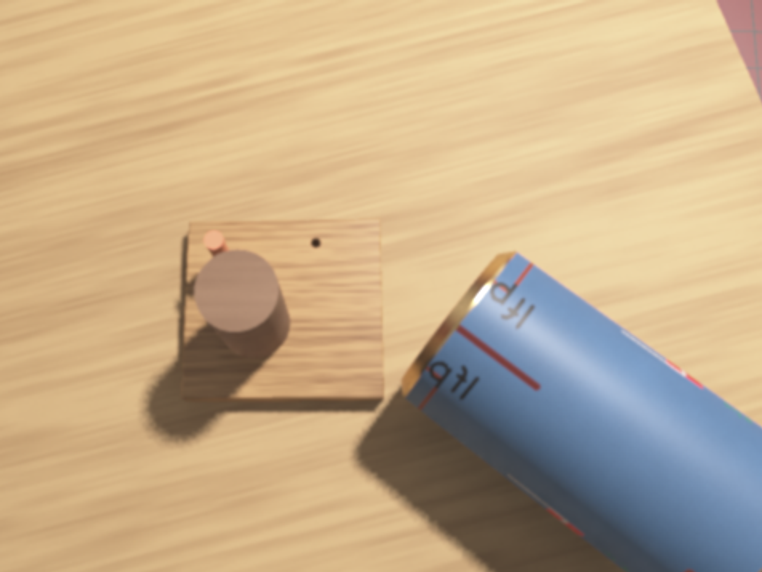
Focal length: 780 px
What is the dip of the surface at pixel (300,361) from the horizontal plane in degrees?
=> Around 0 degrees
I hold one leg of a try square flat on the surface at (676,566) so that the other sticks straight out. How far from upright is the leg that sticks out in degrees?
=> Around 50 degrees
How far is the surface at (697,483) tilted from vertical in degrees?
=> Around 85 degrees
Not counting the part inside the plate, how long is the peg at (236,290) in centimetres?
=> Around 5.3 centimeters
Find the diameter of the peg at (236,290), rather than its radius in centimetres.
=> Around 2.8 centimeters
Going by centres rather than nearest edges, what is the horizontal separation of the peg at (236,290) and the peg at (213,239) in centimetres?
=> Around 2.9 centimeters
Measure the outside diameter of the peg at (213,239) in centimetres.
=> Around 0.7 centimeters
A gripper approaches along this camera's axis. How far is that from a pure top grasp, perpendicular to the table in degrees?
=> Around 15 degrees
